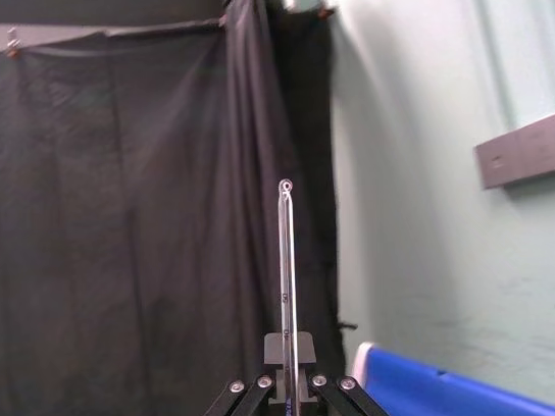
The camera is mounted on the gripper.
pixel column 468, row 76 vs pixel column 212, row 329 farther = pixel column 212, row 329
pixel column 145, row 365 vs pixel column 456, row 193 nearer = pixel column 456, row 193
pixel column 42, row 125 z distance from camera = 1198 millimeters
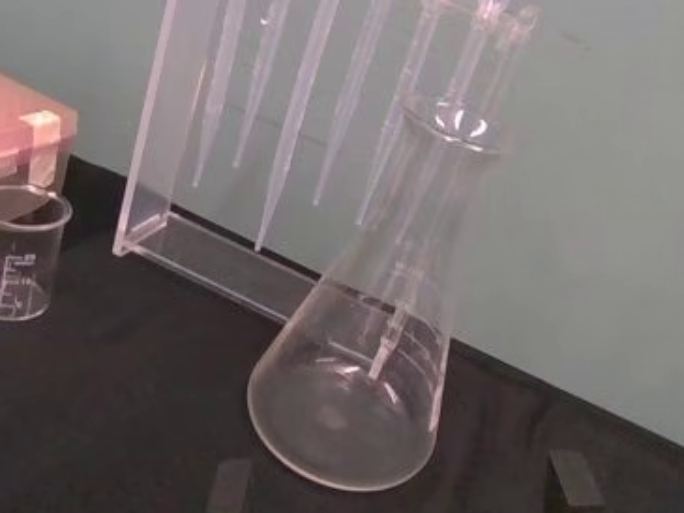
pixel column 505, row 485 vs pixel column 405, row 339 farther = pixel column 505, row 485
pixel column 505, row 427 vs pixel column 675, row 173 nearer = pixel column 505, row 427
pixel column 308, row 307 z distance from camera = 313 millimeters
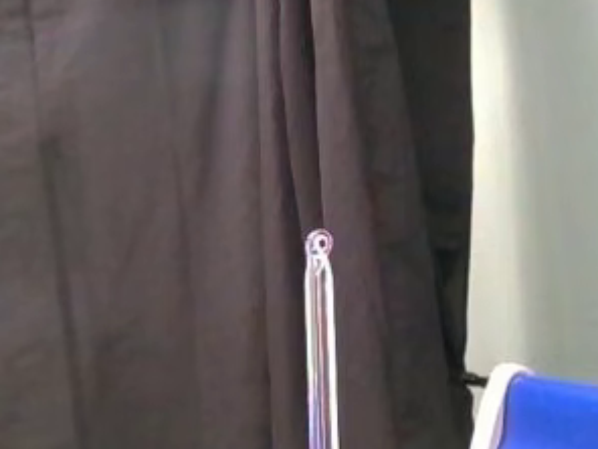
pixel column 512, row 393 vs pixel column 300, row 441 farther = pixel column 300, row 441
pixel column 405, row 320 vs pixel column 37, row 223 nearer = pixel column 405, row 320
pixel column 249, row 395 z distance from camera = 1082 millimeters
